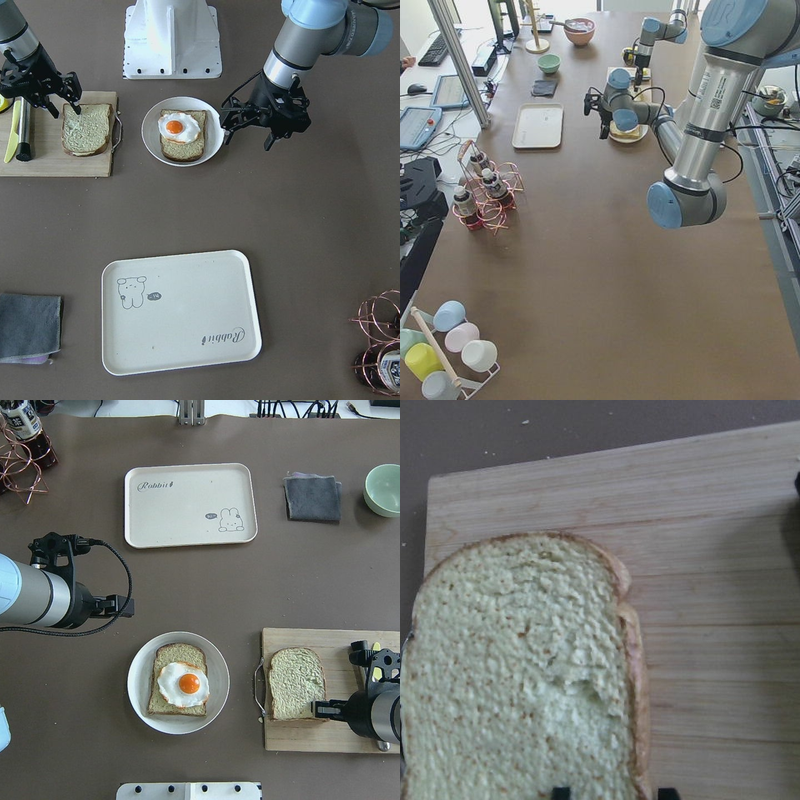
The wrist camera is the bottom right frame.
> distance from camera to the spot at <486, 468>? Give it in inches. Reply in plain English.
Along the camera's viewing axis, the spot at <486, 468> is 8.3 inches out.
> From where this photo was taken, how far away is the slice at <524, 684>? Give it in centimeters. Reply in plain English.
Seen from the camera, the slice at <524, 684> lies at a depth of 16.9 centimeters.
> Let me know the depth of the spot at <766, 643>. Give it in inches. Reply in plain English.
From the lens, the spot at <766, 643> is about 6.6 inches away.
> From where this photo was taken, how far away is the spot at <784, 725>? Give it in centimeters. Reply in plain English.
The spot at <784, 725> lies at roughly 16.3 centimeters from the camera.
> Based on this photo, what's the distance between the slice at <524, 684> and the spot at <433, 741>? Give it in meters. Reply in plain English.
A straight line from the slice at <524, 684> to the spot at <433, 741> would be 0.053 meters long.
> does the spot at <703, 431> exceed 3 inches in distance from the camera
yep
